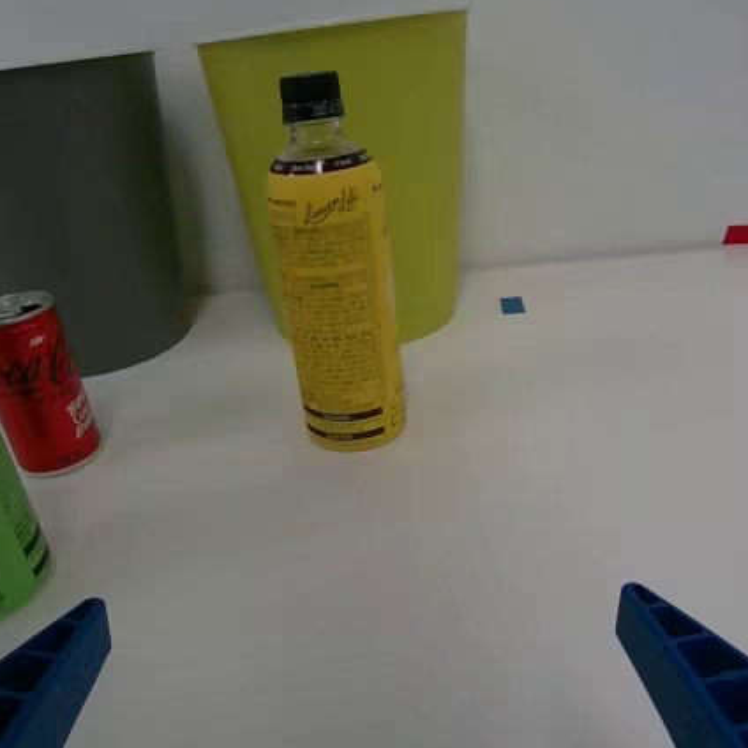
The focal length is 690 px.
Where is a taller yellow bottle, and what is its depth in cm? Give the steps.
Pixel: (332, 276)
Edges: (311, 95), (357, 450)
Apparent size = sqrt((357 - 311)^2 + (450 - 95)^2) = 358 px
Real size: about 19.5 cm
Depth = focal length * real size / apparent size = 690 * 19.5 / 358 = 37.6 cm
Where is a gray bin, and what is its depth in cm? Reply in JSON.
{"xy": [60, 209], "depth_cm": 48.7}
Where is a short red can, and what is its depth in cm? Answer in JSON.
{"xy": [30, 383], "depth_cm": 39.9}
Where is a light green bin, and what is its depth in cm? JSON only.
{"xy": [394, 143], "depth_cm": 46.4}
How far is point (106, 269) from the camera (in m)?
0.523
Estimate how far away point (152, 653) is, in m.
0.296
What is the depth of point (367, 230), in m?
0.356
